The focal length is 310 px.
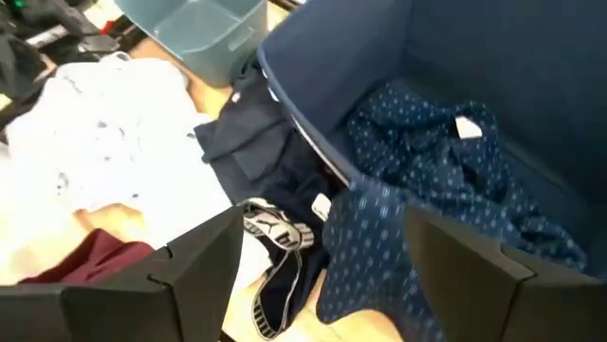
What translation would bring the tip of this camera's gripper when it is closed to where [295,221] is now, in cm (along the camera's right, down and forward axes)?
(-1.9, 5.0, 29.5)

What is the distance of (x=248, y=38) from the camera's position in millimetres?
516

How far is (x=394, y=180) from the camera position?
16.95 inches

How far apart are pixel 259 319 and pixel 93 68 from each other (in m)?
0.50

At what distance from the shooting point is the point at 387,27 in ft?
1.30

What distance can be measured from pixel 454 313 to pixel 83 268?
510 mm

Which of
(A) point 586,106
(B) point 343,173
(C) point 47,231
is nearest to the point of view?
(B) point 343,173

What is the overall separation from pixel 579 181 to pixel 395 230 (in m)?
0.35

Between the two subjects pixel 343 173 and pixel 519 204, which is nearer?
pixel 343 173

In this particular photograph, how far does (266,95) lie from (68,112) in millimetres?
322

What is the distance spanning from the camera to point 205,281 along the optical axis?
7.4 centimetres

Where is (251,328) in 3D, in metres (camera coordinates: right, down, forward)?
(-0.068, 0.218, 0.422)

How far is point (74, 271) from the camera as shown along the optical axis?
43.6cm

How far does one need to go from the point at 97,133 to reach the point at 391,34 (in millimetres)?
476

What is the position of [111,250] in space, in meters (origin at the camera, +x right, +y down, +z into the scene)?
(-0.283, 0.120, 0.456)

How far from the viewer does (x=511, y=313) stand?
6.0 cm

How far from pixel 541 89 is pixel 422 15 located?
174 millimetres

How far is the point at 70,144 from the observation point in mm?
486

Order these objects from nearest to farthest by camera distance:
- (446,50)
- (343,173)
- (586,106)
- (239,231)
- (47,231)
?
(239,231) < (343,173) < (586,106) < (446,50) < (47,231)

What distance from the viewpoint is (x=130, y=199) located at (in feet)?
1.61

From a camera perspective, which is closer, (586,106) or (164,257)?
(164,257)

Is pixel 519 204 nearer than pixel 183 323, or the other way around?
pixel 183 323

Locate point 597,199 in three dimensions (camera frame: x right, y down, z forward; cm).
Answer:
(39.5, 4.1, 40.6)

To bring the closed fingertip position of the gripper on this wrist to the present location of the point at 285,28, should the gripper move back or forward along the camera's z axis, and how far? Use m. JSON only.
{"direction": "forward", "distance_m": 0.175}

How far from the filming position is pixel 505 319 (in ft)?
0.20

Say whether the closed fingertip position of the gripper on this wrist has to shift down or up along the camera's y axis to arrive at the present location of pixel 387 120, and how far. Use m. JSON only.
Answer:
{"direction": "up", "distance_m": 0.090}

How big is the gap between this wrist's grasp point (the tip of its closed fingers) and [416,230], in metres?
0.03
